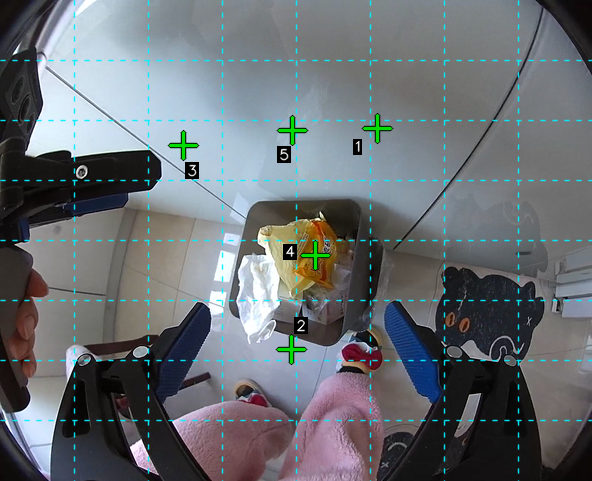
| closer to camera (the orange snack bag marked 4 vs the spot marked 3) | The spot marked 3. |
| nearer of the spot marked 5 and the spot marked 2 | The spot marked 5. |
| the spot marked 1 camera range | 15 cm. |
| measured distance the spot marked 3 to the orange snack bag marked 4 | 24 cm. |
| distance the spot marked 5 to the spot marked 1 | 8 cm. |
